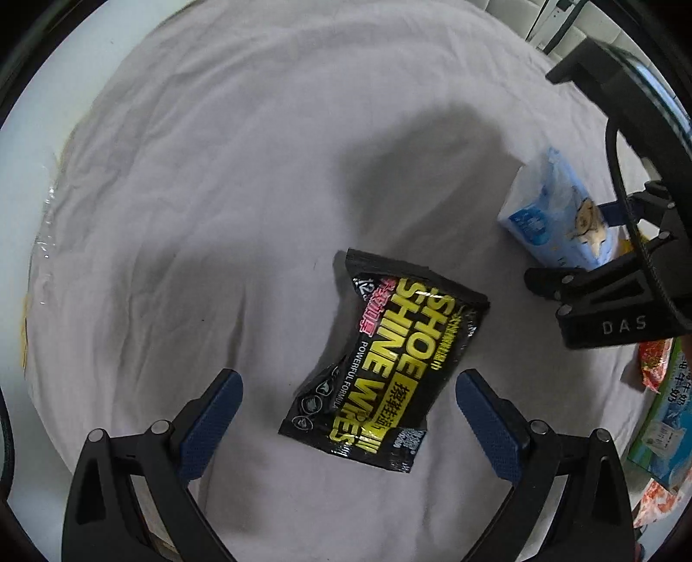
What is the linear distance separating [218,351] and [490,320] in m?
0.175

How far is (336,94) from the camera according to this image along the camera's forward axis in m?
0.152

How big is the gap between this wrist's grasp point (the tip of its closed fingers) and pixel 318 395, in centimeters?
3.1

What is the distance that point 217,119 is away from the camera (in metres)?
0.151

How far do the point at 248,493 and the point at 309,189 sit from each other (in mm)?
223

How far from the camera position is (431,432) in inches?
6.01

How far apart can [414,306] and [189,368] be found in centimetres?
14.7

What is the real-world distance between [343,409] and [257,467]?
0.086m

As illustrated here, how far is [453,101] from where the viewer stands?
152 millimetres

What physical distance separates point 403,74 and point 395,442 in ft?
0.858

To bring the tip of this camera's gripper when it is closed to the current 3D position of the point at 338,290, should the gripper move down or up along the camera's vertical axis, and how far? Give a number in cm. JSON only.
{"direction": "up", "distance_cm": 3.7}

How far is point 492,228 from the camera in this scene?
0.503 ft

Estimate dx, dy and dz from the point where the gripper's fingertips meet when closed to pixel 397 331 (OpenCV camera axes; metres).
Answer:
(0.026, -0.015, 0.002)

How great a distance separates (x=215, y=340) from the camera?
152mm

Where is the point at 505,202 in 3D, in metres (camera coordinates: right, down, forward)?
(0.106, -0.061, 0.148)

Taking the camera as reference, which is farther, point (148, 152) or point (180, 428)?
point (148, 152)

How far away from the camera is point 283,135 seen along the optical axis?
15.2 centimetres

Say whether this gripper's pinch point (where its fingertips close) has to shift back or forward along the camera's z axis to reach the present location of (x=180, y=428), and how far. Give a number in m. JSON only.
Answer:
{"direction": "back", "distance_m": 0.069}

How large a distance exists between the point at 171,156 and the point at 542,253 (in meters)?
0.270

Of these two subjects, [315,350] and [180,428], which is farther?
[315,350]

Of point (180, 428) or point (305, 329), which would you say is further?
point (305, 329)

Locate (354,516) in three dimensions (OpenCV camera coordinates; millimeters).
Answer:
(5, 172, 152)

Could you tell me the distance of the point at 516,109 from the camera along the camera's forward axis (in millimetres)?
151

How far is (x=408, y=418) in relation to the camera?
139 mm

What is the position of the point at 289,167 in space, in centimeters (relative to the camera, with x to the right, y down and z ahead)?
(-3.7, -7.9, 15.2)
